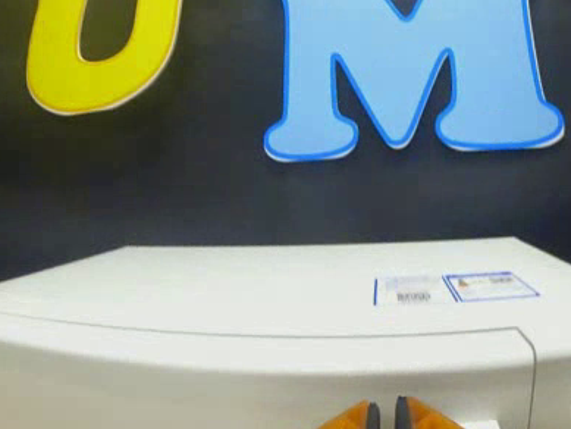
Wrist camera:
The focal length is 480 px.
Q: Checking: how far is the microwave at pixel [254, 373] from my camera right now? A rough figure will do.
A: ~6 inches
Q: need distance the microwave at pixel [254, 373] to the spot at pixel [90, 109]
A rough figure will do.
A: ~22 inches
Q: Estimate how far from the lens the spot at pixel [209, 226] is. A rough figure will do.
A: ~22 inches
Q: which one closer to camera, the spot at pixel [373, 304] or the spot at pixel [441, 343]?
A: the spot at pixel [441, 343]
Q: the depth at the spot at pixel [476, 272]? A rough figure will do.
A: ~11 inches
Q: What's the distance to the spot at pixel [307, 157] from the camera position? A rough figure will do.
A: ~20 inches
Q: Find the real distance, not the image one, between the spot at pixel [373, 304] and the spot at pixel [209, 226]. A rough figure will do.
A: ~14 inches
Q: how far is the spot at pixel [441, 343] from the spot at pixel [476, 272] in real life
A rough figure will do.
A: ~5 inches
